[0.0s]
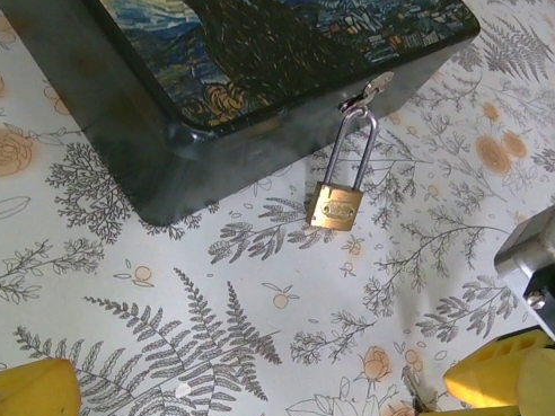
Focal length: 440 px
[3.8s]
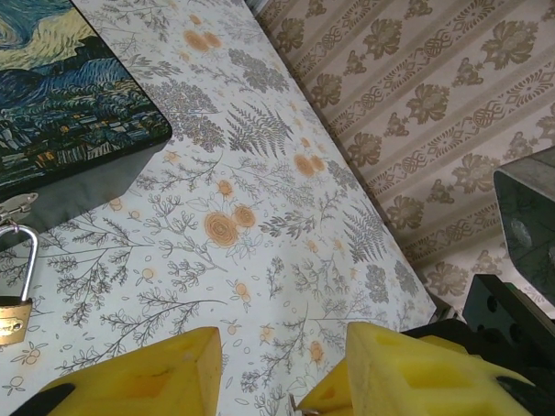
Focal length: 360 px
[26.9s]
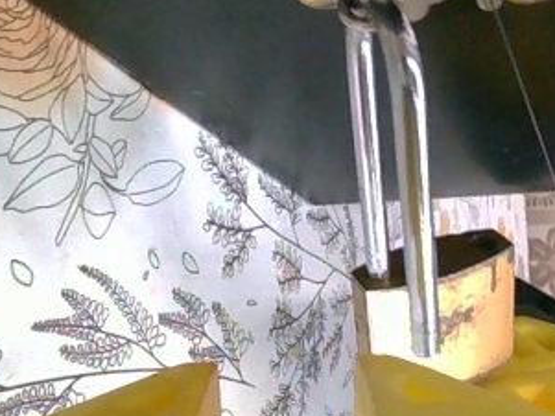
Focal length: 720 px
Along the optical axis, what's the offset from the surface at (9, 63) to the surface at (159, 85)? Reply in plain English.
It's 3.1 centimeters farther away.
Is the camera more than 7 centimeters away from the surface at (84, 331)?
yes
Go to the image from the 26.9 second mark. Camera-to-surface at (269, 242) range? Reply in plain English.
19.1 centimeters or so.
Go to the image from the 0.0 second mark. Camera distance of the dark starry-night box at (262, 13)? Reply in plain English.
About 20.5 centimeters from the camera.
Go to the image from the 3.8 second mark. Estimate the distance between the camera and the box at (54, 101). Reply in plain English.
Its depth is about 21.5 centimeters.
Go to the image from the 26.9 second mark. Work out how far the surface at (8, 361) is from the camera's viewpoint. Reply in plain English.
It's roughly 11.1 centimeters from the lens.
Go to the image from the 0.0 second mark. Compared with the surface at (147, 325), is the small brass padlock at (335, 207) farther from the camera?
yes
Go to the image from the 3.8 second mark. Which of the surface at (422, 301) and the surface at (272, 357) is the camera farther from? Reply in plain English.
The surface at (422, 301) is the more distant one.
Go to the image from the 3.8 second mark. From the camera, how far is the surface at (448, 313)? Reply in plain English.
It's about 62.5 centimeters away.
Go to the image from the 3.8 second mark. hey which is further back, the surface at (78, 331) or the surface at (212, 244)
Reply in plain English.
The surface at (212, 244) is deeper.
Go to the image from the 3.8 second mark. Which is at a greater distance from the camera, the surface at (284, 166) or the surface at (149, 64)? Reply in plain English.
The surface at (284, 166) lies farther out.
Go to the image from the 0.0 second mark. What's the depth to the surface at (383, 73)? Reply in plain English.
I'd estimate 22.6 centimeters.
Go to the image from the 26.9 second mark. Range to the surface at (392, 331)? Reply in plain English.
I'd say 12.2 centimeters.
